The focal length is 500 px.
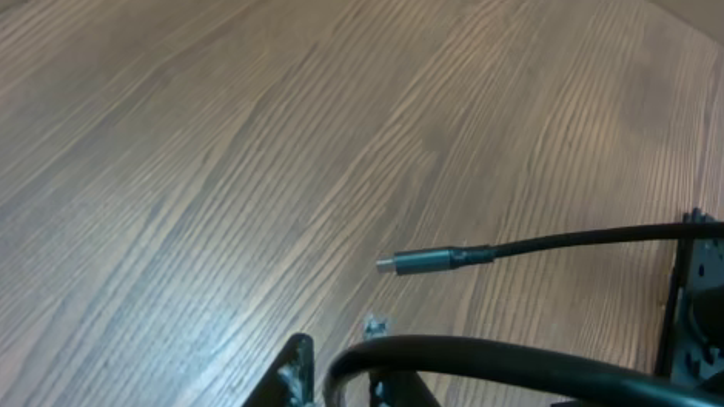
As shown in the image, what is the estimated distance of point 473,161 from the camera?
0.57m

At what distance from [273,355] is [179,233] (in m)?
0.13

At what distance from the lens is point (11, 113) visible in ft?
1.45

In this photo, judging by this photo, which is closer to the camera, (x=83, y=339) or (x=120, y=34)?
(x=83, y=339)

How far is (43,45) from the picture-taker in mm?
480

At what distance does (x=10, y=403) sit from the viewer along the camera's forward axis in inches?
13.75

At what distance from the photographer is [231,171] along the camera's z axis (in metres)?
0.48

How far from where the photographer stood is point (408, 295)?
0.47m

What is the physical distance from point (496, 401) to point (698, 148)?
0.49m

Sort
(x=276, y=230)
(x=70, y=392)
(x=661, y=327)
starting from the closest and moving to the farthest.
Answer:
1. (x=70, y=392)
2. (x=276, y=230)
3. (x=661, y=327)

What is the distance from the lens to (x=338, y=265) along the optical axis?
0.47m

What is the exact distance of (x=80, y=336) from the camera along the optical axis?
380 mm

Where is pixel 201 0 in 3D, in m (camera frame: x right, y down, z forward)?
(-0.186, -0.234, 0.562)

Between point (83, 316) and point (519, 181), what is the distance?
17.82 inches

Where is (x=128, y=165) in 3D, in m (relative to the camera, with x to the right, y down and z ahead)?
(-0.214, -0.035, 0.450)

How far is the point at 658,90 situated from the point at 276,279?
627 mm

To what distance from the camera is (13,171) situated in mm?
419

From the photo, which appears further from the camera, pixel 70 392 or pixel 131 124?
pixel 131 124

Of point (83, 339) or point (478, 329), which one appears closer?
point (83, 339)

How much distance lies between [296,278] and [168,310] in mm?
110

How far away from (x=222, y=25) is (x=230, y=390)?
0.39 meters

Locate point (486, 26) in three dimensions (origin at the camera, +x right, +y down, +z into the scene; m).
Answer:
(0.170, -0.243, 0.683)

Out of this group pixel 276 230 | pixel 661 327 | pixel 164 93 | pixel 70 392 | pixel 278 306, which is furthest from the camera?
pixel 661 327
